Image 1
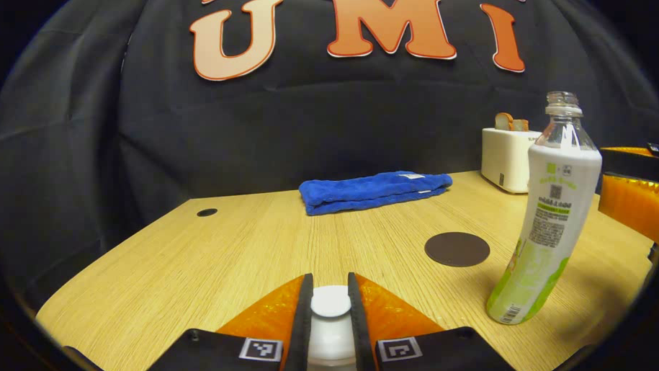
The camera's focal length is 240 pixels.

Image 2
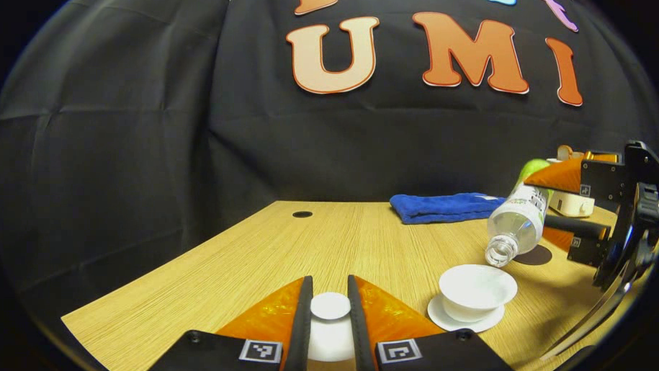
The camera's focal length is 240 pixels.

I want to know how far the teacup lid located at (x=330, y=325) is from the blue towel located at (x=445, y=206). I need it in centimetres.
It comes to 54.8 cm.

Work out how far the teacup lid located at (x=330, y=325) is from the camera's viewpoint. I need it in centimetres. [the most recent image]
Close to 9.6 cm.

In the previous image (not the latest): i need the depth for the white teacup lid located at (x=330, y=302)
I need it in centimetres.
Depth: 11.4 cm.

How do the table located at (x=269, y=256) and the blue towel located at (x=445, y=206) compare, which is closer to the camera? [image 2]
The table.

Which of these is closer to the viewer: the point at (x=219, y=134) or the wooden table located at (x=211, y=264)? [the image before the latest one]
Closer: the wooden table located at (x=211, y=264)

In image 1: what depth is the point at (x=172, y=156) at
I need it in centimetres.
It's roughly 63.0 cm from the lens.

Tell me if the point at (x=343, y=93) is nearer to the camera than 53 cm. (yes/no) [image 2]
No

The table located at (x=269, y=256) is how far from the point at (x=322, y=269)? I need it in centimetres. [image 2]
Somewhere around 10.8 cm.

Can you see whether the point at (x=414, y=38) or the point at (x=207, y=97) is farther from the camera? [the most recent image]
The point at (x=207, y=97) is farther.

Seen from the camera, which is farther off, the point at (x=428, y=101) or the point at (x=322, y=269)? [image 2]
That would be the point at (x=428, y=101).

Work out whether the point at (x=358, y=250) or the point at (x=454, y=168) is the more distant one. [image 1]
I'd go with the point at (x=454, y=168).

